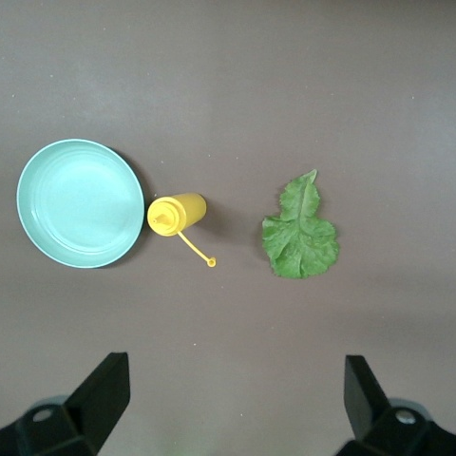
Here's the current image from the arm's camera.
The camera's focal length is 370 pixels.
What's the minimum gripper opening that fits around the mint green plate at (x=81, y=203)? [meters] 0.201
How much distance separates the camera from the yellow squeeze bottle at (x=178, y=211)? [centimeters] 43.5
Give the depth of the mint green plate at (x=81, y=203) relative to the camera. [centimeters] 57.8
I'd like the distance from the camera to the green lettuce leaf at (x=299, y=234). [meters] 0.571
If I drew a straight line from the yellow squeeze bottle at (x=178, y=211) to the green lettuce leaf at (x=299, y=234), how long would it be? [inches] 8.2
